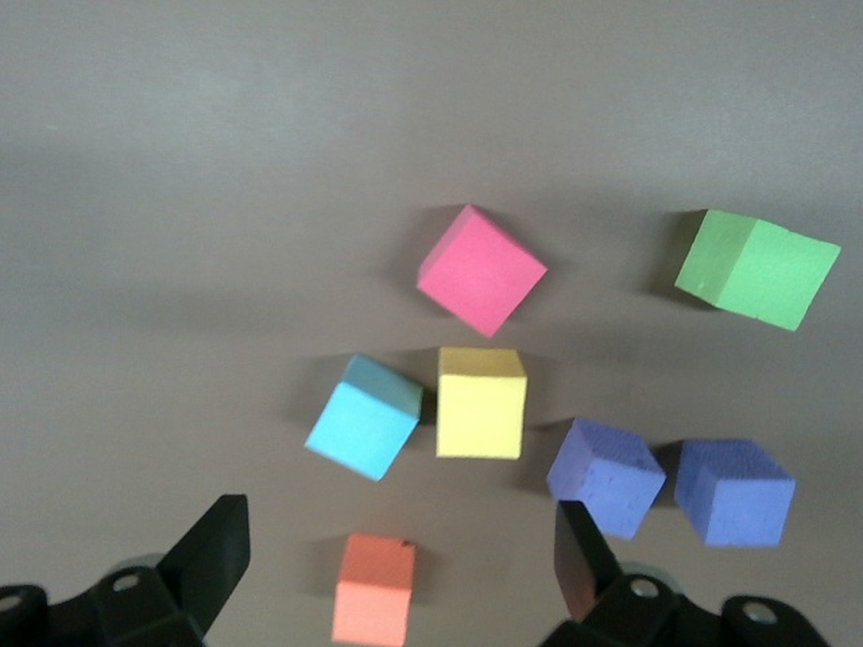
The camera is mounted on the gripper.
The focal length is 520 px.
gripper advance needed to reach the light blue block near column 370, row 417: 20.8 cm
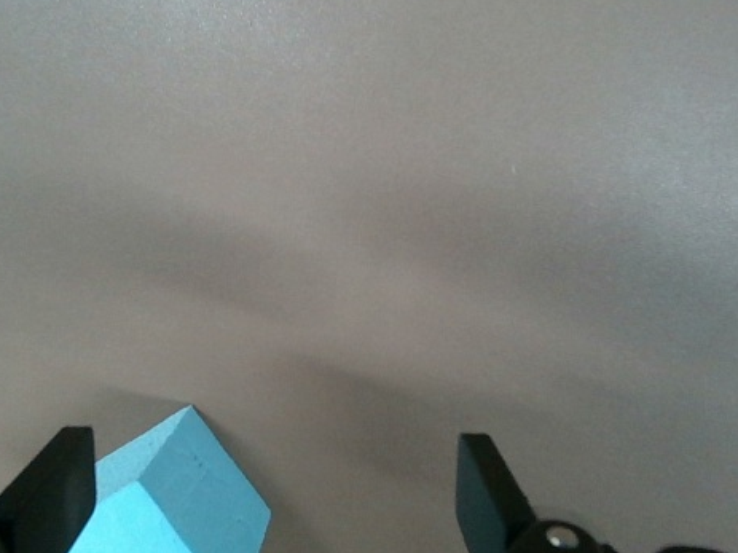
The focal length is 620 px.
gripper advance needed to reach the light blue block near column 174, row 534: 4.5 cm
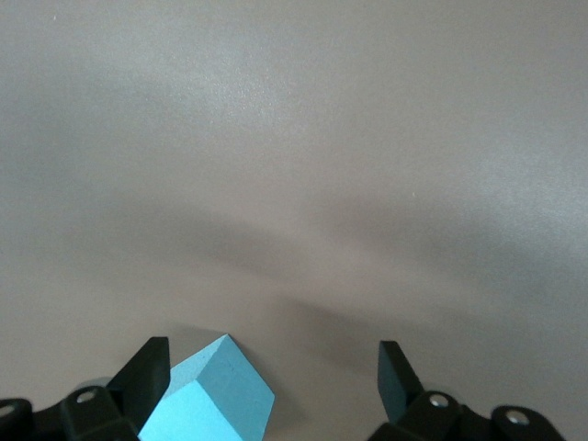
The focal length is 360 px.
gripper advance needed to reach the light blue block: 4.6 cm
